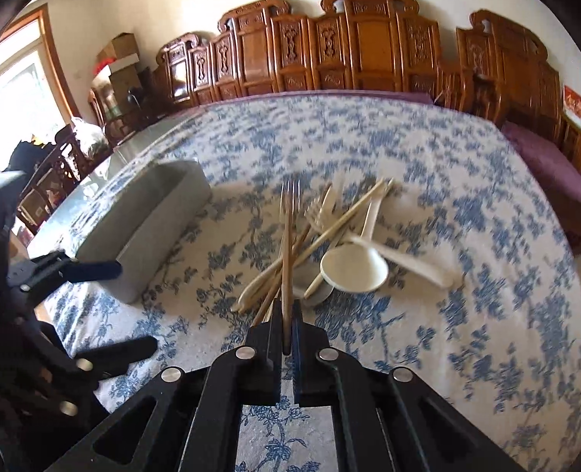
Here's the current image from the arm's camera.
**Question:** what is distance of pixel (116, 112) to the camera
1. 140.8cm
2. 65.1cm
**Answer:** 1.

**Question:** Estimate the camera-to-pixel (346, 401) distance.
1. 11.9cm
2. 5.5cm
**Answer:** 2.

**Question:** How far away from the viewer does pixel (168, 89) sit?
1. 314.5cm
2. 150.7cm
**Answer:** 2.

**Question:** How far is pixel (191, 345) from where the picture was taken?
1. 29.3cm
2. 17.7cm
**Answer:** 2.

